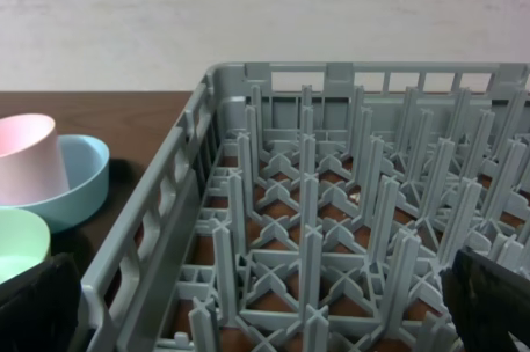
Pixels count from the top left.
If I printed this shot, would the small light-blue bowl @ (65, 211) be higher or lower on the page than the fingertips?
Higher.
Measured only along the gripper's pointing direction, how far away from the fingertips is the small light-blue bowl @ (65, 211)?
About 8.2 inches.
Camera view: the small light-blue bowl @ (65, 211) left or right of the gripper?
Left.
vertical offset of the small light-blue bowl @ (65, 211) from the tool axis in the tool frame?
4.7 inches down.
